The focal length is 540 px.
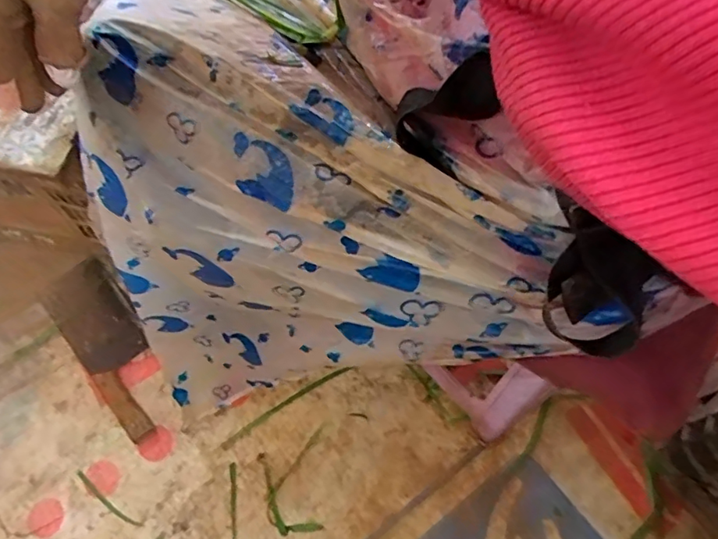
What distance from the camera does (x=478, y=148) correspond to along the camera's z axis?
0.31 meters

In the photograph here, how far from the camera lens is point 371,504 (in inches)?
26.94

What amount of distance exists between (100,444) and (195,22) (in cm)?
55.3

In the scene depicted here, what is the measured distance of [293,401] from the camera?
0.74 meters

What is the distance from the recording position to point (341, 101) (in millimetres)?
350

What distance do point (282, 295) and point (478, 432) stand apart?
16.13 inches

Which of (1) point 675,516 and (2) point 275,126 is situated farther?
(1) point 675,516

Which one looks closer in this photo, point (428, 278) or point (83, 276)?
point (428, 278)

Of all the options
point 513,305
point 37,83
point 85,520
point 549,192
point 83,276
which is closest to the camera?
point 549,192

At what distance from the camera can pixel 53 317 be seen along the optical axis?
785 millimetres

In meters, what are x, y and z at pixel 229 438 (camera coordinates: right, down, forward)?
(-0.172, 0.225, 0.718)

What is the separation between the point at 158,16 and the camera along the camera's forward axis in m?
0.40

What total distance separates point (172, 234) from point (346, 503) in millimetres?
443

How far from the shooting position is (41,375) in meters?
0.73

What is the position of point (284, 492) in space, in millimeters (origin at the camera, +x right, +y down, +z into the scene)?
(-96, 286, 691)

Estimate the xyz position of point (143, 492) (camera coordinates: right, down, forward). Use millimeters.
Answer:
(-272, 281, 678)

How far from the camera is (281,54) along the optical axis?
382mm

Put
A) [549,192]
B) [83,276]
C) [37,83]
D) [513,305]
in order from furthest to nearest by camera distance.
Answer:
[83,276] > [37,83] > [513,305] > [549,192]

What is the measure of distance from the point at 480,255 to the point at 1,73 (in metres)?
0.33

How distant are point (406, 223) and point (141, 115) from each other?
0.709ft

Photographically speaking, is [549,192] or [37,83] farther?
[37,83]

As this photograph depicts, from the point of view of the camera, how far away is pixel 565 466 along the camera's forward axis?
71.0 cm

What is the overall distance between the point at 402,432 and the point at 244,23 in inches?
21.08
